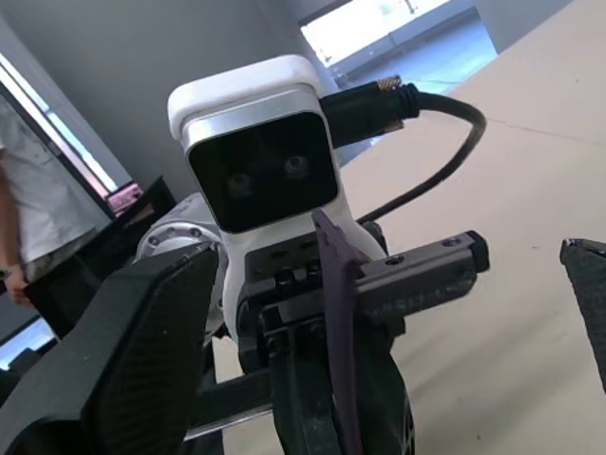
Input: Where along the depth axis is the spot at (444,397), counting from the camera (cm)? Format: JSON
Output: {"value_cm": 30}
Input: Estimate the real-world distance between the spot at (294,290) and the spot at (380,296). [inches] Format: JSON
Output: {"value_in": 1}
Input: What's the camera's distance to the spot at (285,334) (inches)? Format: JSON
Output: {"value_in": 6}
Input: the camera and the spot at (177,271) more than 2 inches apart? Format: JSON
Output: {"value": true}
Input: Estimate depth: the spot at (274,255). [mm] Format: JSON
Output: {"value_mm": 179}
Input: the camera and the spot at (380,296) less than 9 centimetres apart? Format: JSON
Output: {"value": false}
